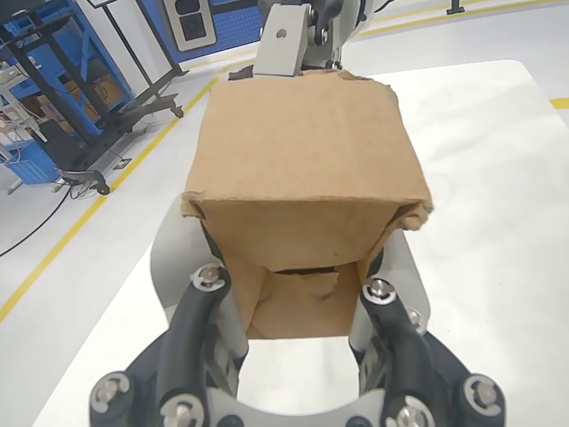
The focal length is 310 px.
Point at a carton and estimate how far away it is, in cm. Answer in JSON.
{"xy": [304, 155], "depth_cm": 8.4}
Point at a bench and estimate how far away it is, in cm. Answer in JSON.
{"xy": [513, 257], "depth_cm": 30.7}
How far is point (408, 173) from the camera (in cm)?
8.1
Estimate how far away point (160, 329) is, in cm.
35.0
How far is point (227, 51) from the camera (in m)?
3.260
